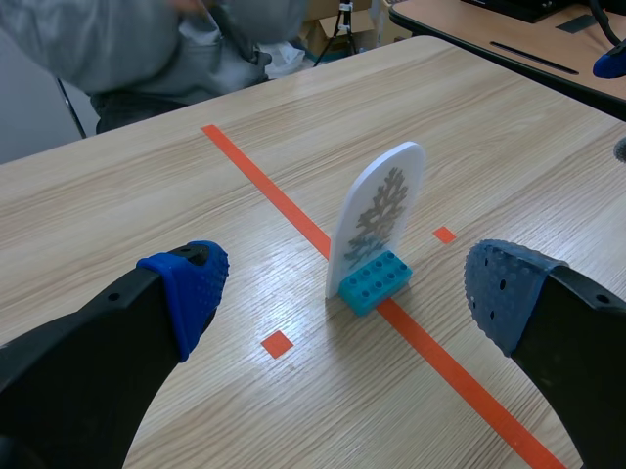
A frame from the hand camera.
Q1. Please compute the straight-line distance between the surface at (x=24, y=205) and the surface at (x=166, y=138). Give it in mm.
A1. About 181 millimetres

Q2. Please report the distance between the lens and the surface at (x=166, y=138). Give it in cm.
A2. About 51.0 centimetres

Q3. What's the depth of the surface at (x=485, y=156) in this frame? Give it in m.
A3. About 0.514 metres

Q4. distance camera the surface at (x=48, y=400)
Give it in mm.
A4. About 64 millimetres

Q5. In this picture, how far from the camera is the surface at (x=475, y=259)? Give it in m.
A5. About 0.118 metres

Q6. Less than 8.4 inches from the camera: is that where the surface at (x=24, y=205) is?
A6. No

